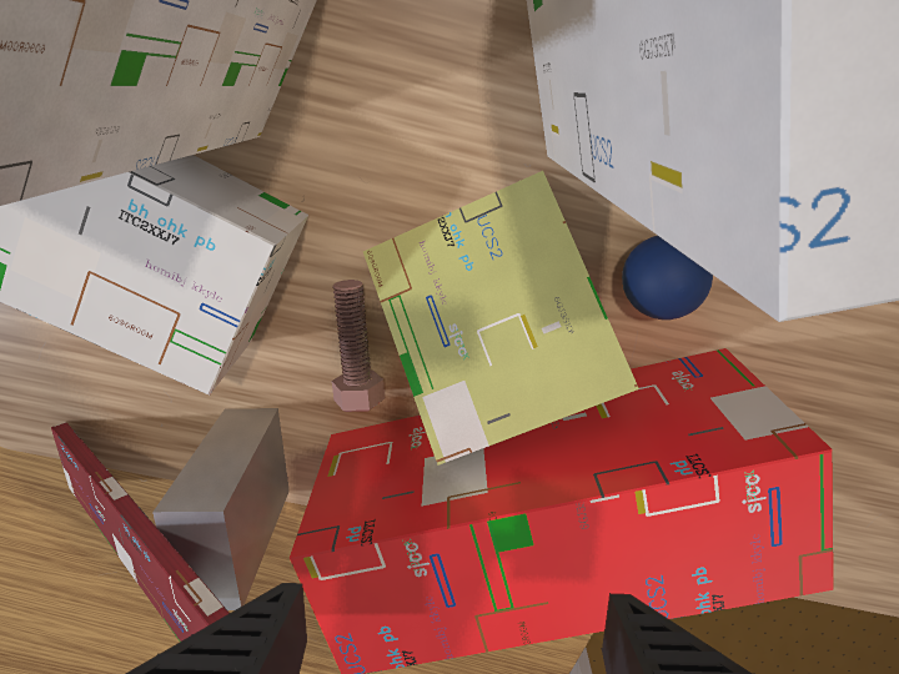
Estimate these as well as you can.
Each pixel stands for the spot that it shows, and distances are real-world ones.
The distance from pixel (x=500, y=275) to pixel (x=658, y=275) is 7.5 centimetres.
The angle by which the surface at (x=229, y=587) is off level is 0°.
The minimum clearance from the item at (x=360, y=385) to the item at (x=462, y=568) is 2.0 centimetres.
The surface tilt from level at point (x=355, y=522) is 90°.
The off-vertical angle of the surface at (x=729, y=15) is 0°.
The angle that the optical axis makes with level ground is 67°.
